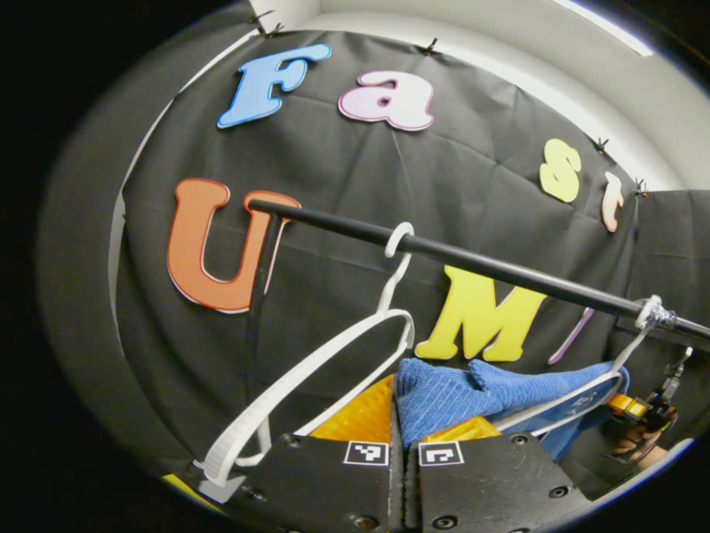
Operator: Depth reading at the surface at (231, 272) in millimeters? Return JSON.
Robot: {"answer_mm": 483}
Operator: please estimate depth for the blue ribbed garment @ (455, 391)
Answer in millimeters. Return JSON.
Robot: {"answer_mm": 96}
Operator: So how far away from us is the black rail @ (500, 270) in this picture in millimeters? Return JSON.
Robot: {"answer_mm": 149}
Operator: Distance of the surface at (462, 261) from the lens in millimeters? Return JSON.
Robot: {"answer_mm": 163}
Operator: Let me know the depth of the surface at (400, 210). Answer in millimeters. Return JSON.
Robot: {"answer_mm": 477}
